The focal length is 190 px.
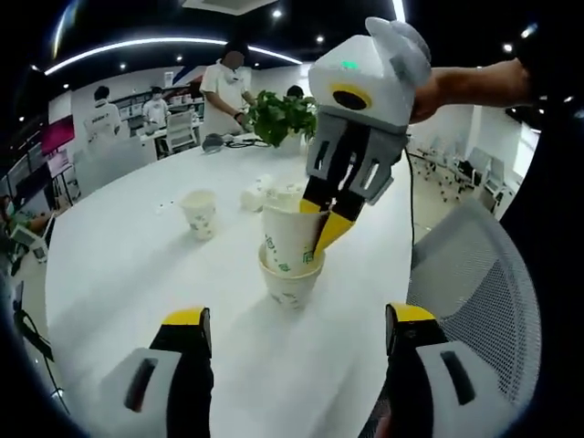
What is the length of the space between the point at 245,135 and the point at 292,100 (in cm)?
65.6

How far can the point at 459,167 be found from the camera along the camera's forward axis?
2.199m

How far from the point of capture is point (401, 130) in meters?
0.118

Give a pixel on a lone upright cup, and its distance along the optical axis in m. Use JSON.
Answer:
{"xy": [200, 212], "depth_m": 0.312}

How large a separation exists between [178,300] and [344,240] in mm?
324

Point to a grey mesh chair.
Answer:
(474, 282)

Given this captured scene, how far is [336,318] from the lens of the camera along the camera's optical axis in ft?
0.786

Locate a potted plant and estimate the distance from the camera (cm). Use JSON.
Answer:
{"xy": [282, 115], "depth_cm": 69.4}

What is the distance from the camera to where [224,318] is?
0.746 feet

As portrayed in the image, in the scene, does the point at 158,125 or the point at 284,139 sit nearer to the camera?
the point at 284,139

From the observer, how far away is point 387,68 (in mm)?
74

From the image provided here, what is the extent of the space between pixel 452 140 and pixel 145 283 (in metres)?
5.292

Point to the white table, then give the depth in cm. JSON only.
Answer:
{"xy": [137, 273], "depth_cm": 25.9}

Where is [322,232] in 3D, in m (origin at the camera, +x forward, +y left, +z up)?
(0.167, -0.022, -0.012)

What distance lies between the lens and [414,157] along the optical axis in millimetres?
4073

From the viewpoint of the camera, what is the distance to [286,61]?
14.719ft

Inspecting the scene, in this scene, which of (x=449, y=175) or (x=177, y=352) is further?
(x=449, y=175)

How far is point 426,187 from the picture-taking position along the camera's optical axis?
2.827 metres

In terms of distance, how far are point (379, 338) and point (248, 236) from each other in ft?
0.968

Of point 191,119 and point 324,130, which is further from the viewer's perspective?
point 191,119

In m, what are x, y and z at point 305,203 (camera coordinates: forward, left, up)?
(0.174, -0.007, 0.014)
